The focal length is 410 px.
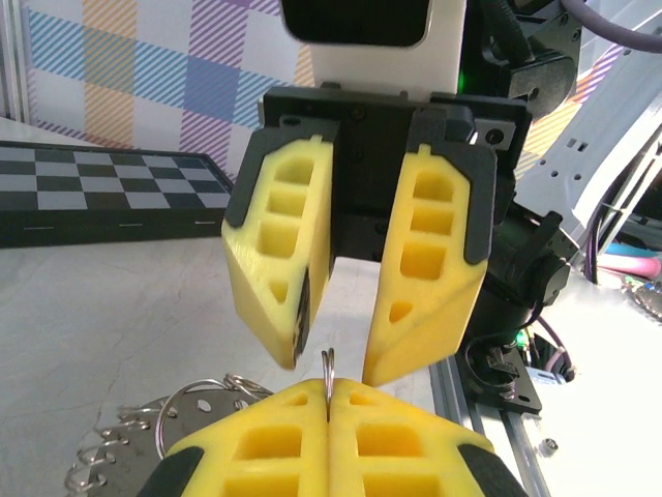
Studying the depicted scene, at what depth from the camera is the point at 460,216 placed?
10.6 centimetres

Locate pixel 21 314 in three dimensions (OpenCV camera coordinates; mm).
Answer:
(-237, 50, 313)

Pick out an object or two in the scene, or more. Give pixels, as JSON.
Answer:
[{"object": "keys", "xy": [109, 462]}, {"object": "thin silver keyring", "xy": [328, 364]}]

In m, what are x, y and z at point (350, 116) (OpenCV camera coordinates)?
(0.008, -0.045, 0.136)

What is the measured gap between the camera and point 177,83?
0.675 metres

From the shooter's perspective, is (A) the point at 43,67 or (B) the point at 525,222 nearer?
(B) the point at 525,222

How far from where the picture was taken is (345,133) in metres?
0.139

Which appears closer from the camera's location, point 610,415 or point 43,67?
point 610,415

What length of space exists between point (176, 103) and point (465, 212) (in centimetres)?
69.4

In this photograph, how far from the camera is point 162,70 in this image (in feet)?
2.192

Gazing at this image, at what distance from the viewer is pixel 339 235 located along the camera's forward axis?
6.54 inches

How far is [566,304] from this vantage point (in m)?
0.578

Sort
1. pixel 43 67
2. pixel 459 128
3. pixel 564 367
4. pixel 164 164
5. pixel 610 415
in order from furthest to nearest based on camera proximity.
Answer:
pixel 43 67
pixel 164 164
pixel 564 367
pixel 610 415
pixel 459 128

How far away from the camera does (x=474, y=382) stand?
0.360m

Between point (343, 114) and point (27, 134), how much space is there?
692mm

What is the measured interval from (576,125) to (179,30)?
58.6 centimetres

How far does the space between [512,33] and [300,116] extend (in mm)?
138

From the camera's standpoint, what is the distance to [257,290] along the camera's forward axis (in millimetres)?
100
